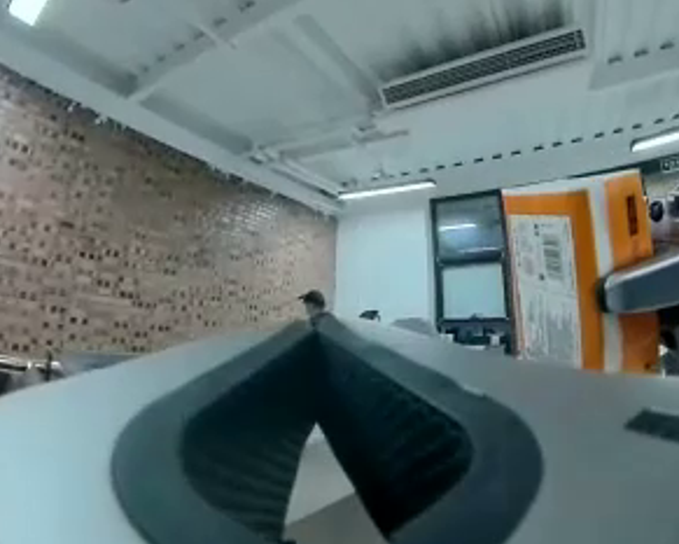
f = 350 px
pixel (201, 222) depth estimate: 4.35 m.
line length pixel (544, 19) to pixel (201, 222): 4.43 m.
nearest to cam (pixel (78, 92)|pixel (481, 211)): Pixel (78, 92).
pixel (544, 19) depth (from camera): 2.21 m.
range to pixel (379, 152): 4.96 m.
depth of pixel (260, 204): 5.23 m.
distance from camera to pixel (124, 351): 3.64 m.
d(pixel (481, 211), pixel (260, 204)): 3.70 m.
